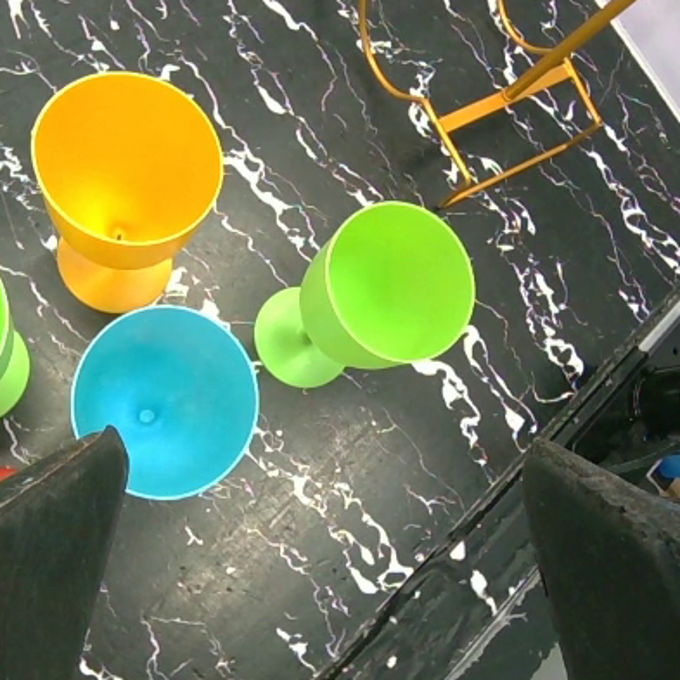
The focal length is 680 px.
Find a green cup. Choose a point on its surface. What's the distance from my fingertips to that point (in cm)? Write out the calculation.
Where the fingertips would meet: at (320, 449), depth: about 14.9 cm
Green cup: at (384, 298), depth: about 40.7 cm
Ahead = object depth - fingertip depth = 40.7 - 14.9 = 25.8 cm
Right of the fingertips: about 3.5 cm
Down from the fingertips: about -5.7 cm
Straight-line distance = sqrt(ahead^2 + right^2 + down^2) = sqrt(25.8^2 + 3.5^2 + (-5.7)^2) = 26.7 cm
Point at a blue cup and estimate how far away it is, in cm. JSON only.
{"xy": [165, 376], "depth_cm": 37.7}
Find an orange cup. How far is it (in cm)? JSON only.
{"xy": [127, 151], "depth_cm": 35.0}
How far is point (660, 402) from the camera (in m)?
0.548
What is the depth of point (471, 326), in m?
0.545
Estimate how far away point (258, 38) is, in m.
0.514
